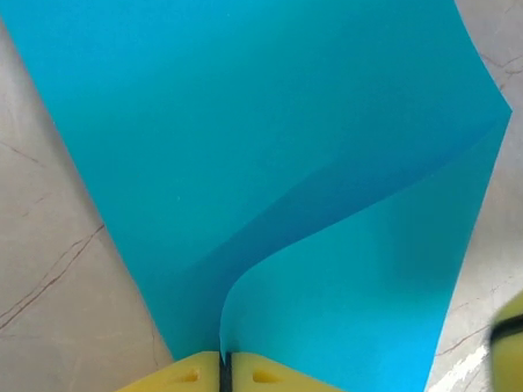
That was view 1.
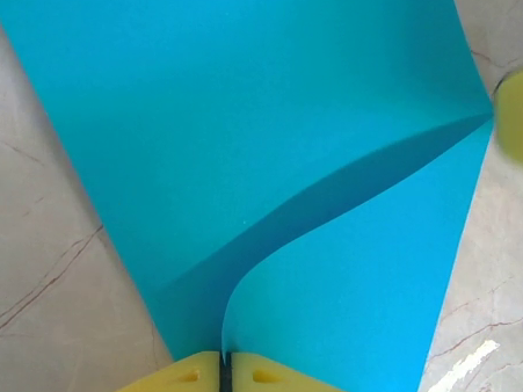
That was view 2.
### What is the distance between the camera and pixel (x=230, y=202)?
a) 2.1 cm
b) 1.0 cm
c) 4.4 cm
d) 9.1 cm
d)

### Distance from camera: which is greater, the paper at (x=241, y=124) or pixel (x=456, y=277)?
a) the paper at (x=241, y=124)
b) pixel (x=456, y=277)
b)

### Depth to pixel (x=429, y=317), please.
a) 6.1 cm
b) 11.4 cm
b)

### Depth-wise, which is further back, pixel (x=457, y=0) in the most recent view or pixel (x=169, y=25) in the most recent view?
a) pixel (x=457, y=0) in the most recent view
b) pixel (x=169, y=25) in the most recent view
a)

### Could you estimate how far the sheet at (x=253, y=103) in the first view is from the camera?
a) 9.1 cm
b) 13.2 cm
a)

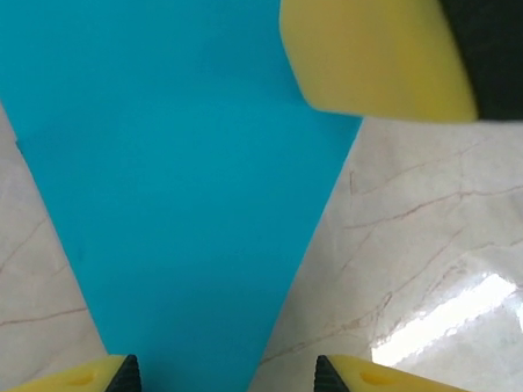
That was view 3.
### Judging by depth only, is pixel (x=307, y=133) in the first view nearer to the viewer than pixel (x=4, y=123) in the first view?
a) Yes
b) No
b)

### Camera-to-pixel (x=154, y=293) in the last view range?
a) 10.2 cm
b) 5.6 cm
a)

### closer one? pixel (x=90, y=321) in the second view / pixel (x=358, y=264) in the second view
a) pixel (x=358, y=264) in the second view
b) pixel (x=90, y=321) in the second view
b)

